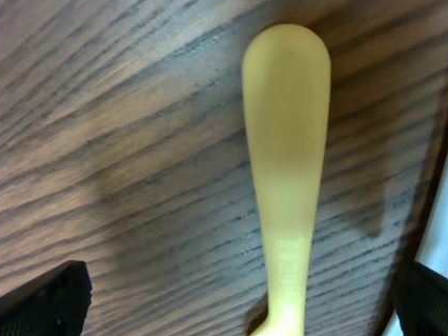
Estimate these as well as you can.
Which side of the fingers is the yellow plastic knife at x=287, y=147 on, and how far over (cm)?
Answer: Right: 1.4 centimeters
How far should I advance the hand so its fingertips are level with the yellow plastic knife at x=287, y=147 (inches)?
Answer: 0.5 inches
